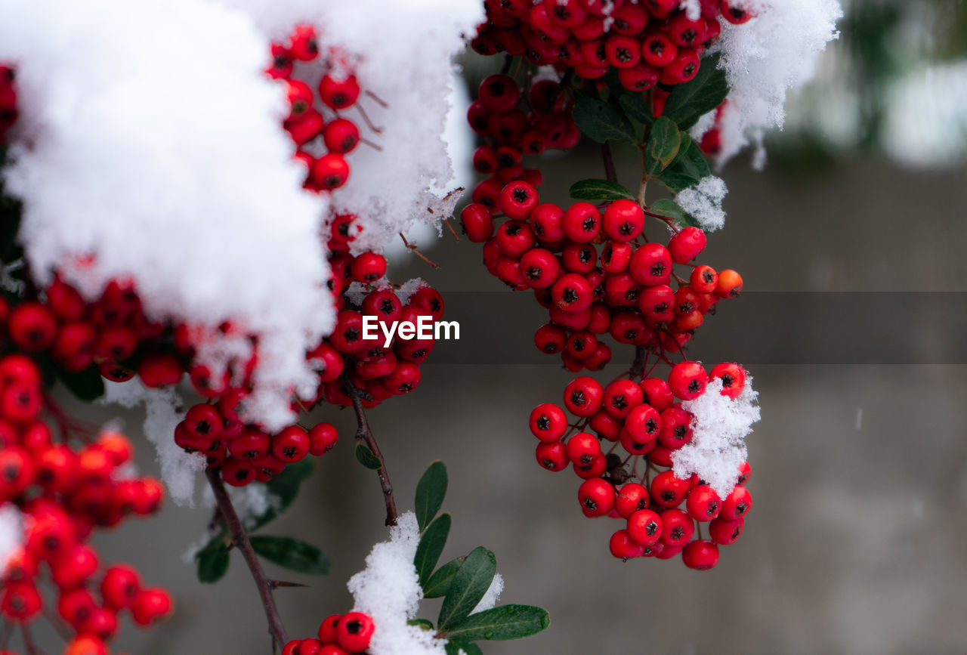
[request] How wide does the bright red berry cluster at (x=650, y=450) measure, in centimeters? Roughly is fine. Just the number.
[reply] 4
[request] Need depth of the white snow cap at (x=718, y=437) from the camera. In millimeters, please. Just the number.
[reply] 164
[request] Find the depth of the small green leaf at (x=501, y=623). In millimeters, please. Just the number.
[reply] 167
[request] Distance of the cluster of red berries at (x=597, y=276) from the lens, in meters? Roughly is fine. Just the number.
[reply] 0.17
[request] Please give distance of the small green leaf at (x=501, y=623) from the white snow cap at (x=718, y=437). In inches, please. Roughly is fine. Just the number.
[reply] 2
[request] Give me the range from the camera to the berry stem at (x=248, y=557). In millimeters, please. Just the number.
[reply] 165
